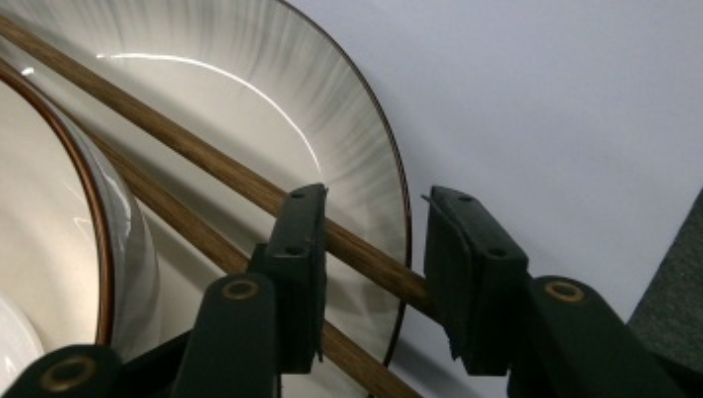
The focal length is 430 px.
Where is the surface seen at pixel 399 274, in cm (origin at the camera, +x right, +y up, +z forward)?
(1.1, -1.7, 10.0)

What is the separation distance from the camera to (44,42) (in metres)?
0.143

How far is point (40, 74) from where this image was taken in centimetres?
14.7

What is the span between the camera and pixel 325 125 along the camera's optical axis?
0.456ft

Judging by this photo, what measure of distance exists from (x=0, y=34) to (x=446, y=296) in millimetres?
163

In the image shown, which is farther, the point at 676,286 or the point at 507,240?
the point at 676,286

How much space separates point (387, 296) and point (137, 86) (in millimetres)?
112

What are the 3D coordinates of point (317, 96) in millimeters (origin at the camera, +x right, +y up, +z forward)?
(-11, 33, 139)

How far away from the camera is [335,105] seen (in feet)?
0.447

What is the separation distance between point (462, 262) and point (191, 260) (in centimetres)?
9.0

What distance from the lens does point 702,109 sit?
0.166m

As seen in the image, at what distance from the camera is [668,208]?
156 millimetres

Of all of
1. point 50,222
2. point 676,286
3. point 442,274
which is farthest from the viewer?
point 676,286

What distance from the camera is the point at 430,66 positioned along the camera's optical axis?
0.167m

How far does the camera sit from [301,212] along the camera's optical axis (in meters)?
0.090

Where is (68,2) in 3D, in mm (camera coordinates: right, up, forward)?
(-95, 66, 141)

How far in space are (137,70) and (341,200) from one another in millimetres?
86

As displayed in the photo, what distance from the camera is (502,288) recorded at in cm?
7.5

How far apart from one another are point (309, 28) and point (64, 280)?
0.352 feet

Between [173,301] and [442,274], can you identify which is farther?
[173,301]

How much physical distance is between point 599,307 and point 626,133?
0.122 metres

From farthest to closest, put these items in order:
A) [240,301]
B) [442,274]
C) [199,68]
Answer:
1. [199,68]
2. [442,274]
3. [240,301]

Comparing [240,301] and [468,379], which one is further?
[468,379]
